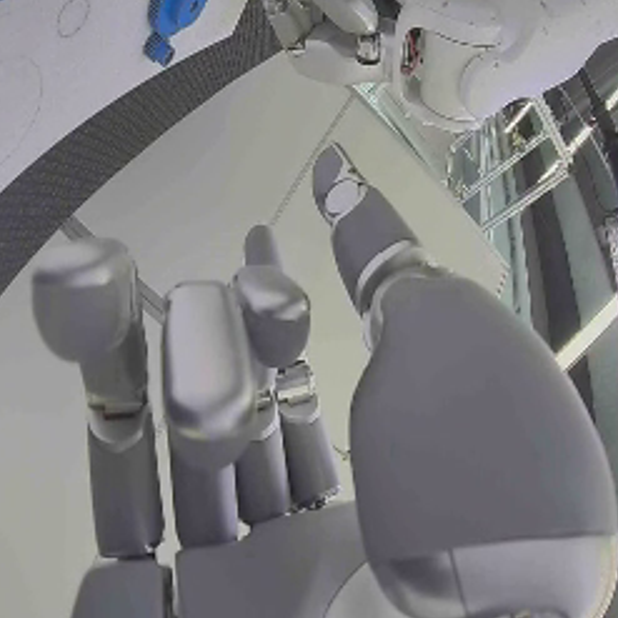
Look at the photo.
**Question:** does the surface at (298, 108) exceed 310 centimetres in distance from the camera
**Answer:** no

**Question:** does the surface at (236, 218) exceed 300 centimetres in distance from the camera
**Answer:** no

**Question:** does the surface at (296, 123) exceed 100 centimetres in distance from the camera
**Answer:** yes

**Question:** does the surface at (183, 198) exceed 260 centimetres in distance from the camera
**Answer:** no

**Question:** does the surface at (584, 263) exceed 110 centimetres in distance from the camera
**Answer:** yes

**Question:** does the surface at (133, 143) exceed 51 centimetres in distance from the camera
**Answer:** no

